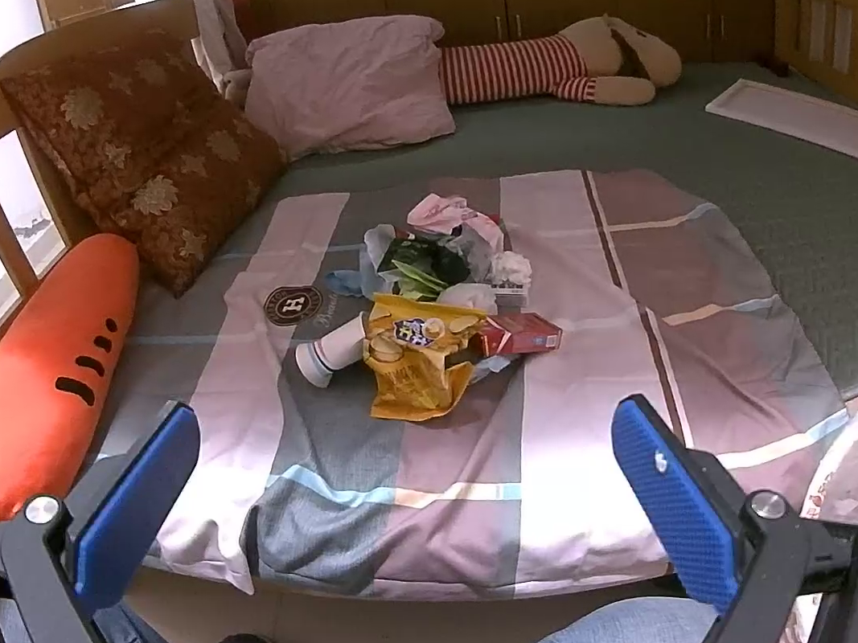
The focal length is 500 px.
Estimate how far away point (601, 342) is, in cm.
50.1
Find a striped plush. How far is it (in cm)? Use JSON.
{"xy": [547, 63], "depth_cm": 117.5}
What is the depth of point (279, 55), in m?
1.129
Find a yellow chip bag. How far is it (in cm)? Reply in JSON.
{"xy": [408, 347], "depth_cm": 45.1}
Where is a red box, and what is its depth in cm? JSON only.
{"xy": [511, 333], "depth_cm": 47.6}
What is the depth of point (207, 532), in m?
0.386
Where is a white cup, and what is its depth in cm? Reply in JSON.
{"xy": [328, 354], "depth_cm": 48.1}
